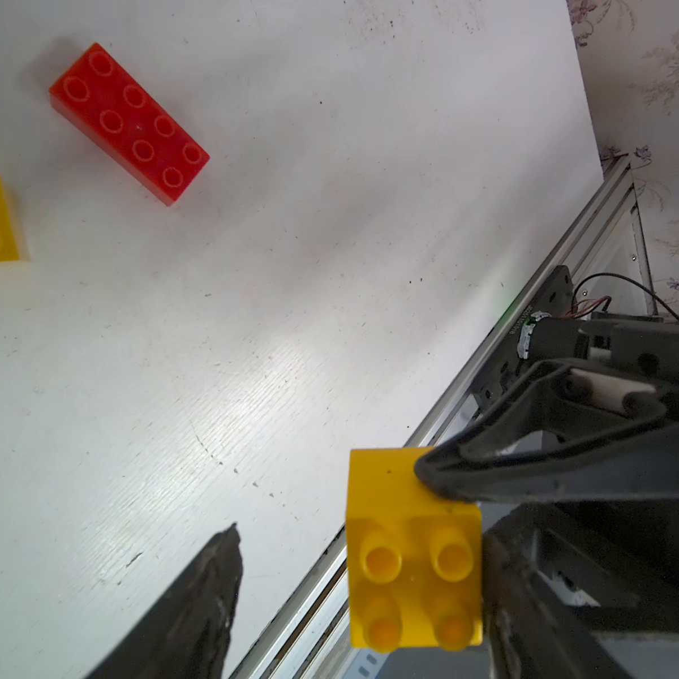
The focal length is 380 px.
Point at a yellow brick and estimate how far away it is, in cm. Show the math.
Pixel: (413, 533)
Endpoints: (347, 551), (480, 548)
Span in the image = sqrt((480 - 347)^2 + (551 - 548)^2) = 133 px
Actual span: about 3.2 cm
Depth = focal length * actual span / span in the image = 380 * 3.2 / 133 = 9.1 cm
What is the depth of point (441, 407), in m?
0.366
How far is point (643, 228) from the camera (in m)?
0.594
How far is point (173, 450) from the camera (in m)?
0.233
